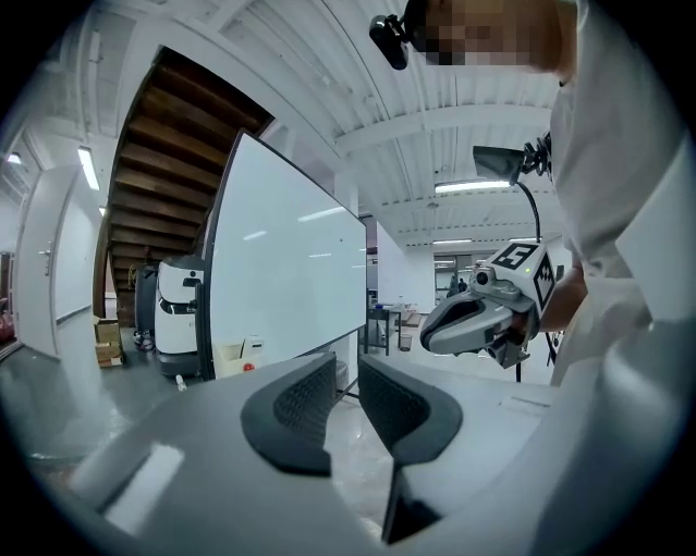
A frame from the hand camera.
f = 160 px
the spot at pixel 351,153 range from camera (cm)	184
the spot at pixel 425,182 distance from lens (cm)	229
distance camera to the spot at pixel 344,371 (cm)	164
distance between the spot at pixel 393,182 and the spot at pixel 292,275 (cm)	250
estimated depth of the spot at pixel 285,215 (cm)	65
depth of the spot at pixel 417,180 (cm)	227
